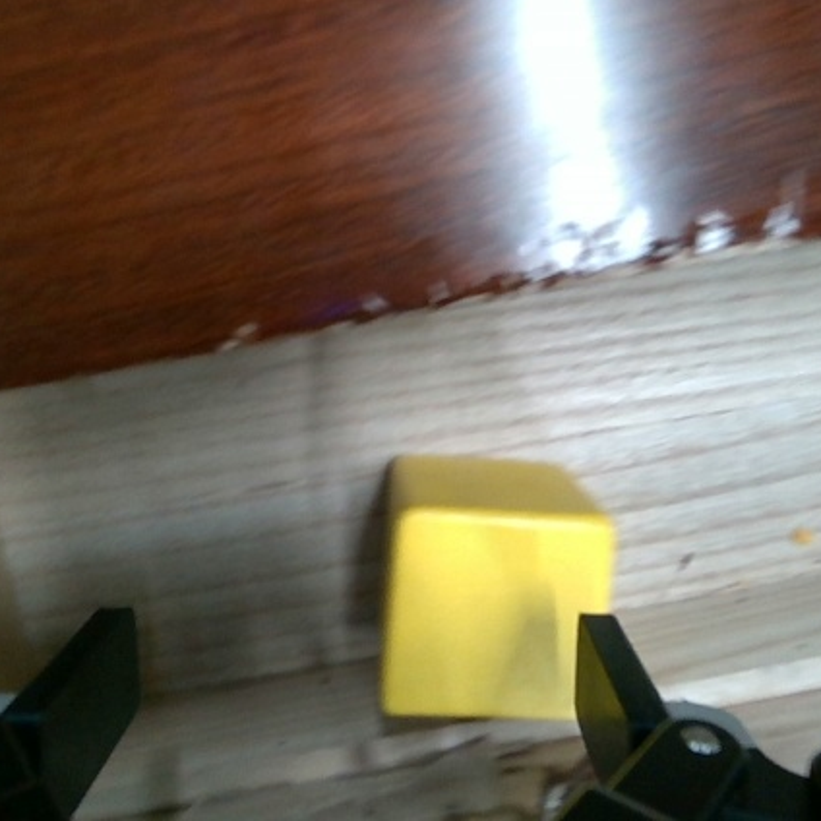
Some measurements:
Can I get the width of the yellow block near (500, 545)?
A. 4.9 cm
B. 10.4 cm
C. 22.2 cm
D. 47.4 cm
A
